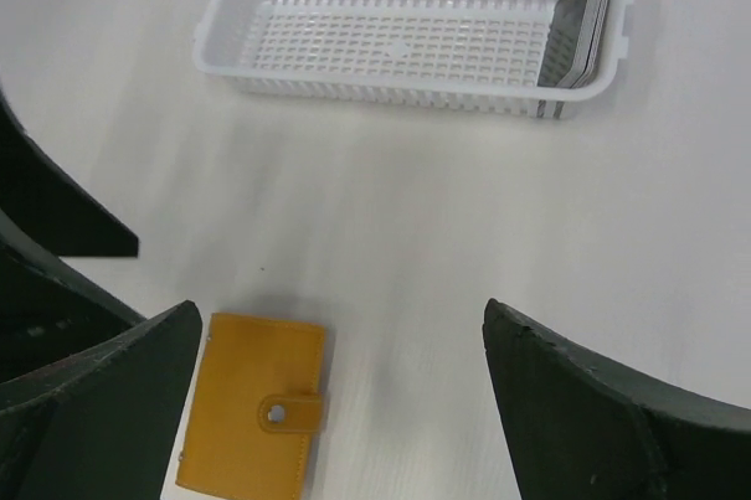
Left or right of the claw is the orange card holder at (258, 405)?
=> Left
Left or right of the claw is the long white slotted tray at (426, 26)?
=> Right
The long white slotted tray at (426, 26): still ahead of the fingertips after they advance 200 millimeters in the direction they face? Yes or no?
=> Yes
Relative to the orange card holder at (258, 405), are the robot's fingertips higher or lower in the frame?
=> Higher
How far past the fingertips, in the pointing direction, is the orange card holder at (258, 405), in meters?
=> 0.03 meters
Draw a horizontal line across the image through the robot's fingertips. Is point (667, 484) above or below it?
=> Below
